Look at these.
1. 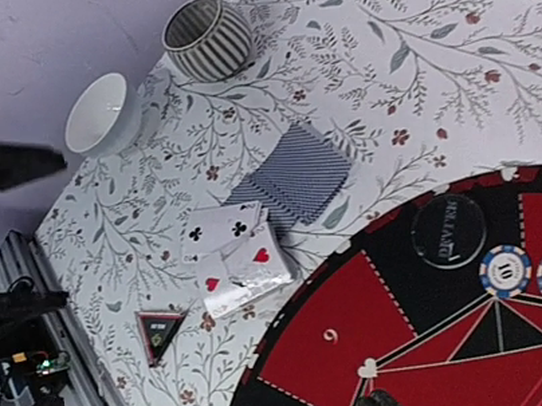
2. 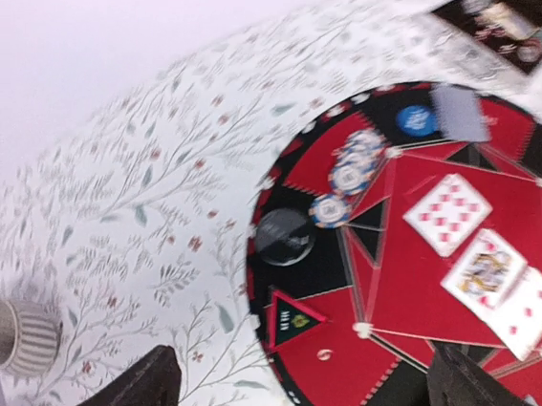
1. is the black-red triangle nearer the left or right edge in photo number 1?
left
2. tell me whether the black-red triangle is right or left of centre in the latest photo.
right
